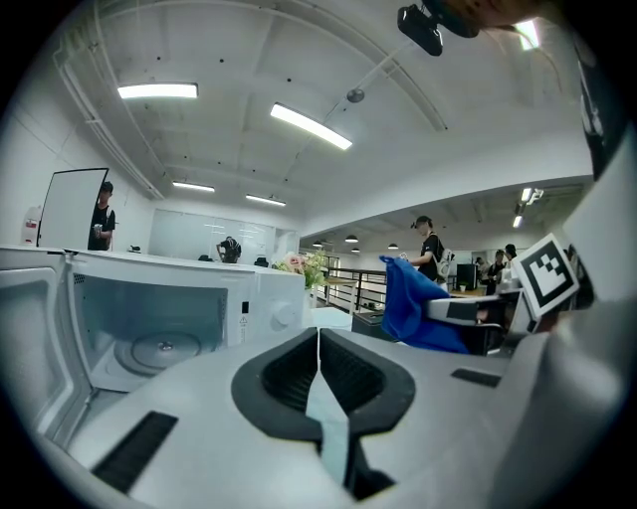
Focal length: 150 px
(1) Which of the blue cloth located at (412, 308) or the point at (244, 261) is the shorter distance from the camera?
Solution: the blue cloth located at (412, 308)
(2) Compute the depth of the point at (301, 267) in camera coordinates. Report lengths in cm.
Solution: About 43.5 cm from the camera.
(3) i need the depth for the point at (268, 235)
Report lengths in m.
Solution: It's about 5.582 m away.
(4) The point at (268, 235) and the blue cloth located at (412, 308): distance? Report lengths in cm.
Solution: ~584.9 cm
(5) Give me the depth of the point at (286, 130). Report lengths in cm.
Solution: About 263.1 cm from the camera.
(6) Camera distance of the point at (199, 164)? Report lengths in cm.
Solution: It's 353.8 cm away.
